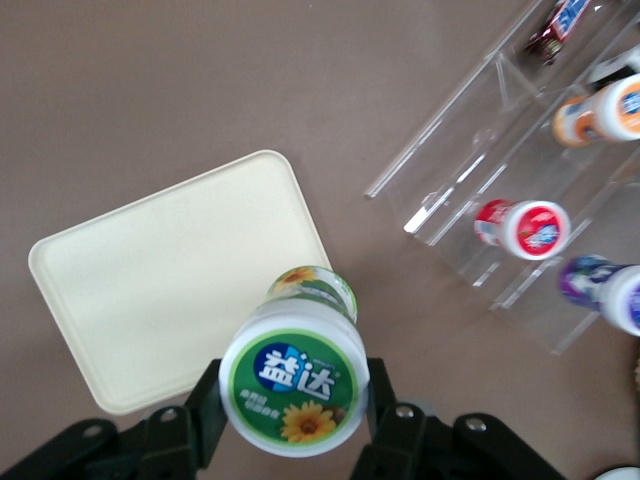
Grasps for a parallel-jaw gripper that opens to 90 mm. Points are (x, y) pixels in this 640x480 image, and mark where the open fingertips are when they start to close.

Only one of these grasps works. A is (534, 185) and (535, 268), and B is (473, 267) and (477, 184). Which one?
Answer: A

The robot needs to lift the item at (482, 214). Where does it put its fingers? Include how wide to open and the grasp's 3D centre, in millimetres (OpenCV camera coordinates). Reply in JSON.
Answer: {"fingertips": [[512, 265], [530, 190]], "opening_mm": 76, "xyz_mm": [193, -12, 376]}

